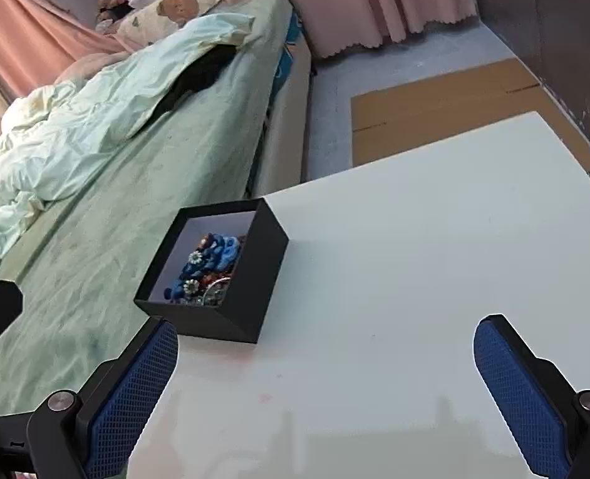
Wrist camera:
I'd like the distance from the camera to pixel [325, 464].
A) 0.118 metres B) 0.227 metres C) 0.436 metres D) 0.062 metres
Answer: B
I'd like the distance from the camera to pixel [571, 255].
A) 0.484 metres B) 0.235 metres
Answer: B
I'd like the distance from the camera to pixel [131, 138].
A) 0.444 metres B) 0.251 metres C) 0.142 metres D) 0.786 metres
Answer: D
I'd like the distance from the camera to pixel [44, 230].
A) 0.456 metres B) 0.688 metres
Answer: B
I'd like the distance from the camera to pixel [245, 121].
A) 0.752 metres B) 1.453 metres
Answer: A
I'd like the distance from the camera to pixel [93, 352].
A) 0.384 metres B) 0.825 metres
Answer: A
